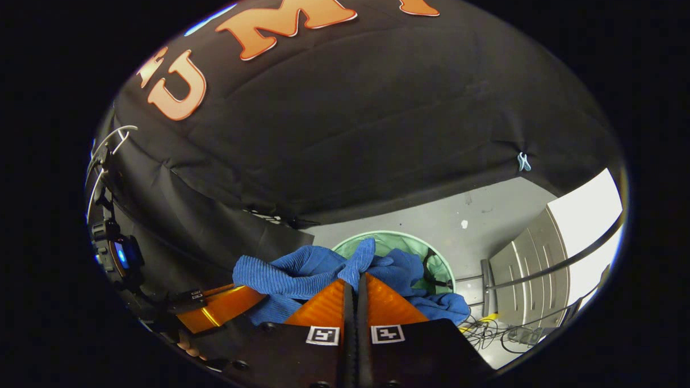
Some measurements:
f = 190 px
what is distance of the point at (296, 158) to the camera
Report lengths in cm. about 72.5 cm
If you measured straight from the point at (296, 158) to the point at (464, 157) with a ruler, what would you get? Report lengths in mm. about 767 mm
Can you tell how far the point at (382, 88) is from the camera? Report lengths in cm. about 49.2 cm
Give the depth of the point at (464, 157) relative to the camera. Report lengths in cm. about 71.8 cm
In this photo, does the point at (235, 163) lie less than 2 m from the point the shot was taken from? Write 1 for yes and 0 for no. 1
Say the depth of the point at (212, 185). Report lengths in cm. about 71.9 cm
